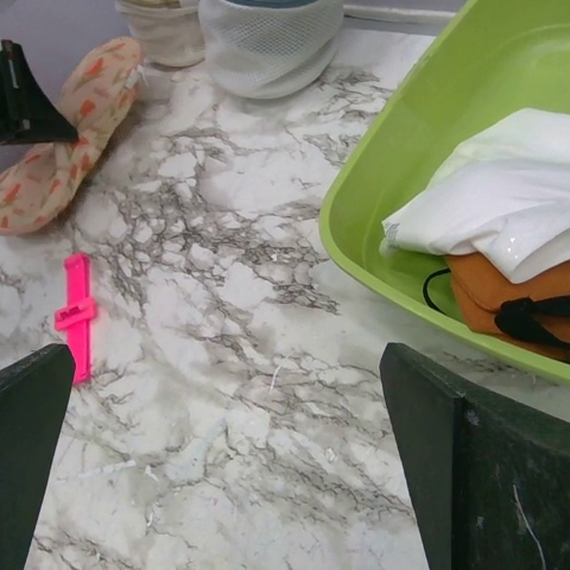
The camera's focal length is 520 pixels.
* **the pink strap at [74, 317] lateral side:** Left.
* **the pink strap at [74, 317] depth:** 54.8 cm.
